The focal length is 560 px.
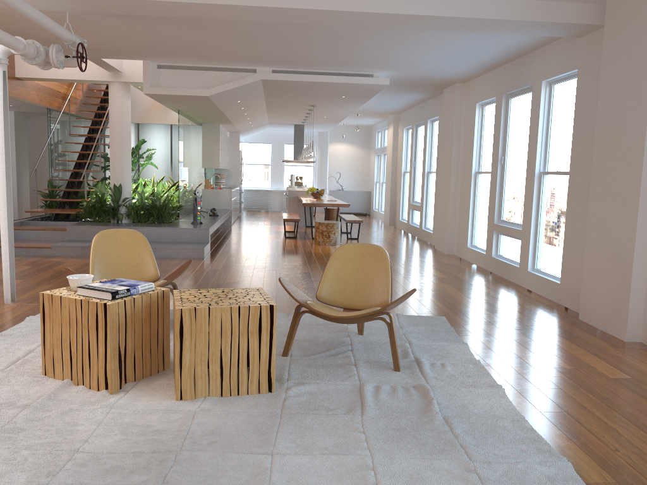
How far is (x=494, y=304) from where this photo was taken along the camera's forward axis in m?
5.60

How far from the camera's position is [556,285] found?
228 inches

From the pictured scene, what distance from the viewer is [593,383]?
3.51 meters

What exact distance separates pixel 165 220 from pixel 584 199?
6233 millimetres

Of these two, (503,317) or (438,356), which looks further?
(503,317)

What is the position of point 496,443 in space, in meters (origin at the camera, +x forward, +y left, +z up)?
(2.67, -0.82, -0.96)

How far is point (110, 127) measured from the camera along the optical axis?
8.84 m

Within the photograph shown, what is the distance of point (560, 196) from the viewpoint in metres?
5.89

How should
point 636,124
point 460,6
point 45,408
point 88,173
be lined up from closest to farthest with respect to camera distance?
point 45,408 → point 636,124 → point 460,6 → point 88,173

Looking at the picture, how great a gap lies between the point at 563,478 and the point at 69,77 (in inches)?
343

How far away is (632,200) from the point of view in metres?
4.39

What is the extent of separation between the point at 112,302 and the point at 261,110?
29.2 feet

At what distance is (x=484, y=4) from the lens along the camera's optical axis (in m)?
4.83

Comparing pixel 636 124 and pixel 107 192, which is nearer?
pixel 636 124

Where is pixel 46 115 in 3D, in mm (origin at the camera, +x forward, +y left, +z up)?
(12441, 6152, 2827)

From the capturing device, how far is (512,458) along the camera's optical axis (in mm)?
2508

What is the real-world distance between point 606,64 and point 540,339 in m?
2.41

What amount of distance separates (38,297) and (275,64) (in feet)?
14.0

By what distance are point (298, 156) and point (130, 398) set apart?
41.1 ft

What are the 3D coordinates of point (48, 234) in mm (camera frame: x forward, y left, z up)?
(8306, 4070, 117)

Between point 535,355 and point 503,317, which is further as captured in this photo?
point 503,317

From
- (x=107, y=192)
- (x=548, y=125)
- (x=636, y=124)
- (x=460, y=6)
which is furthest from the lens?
(x=107, y=192)

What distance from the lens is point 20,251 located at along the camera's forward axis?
7.73 metres
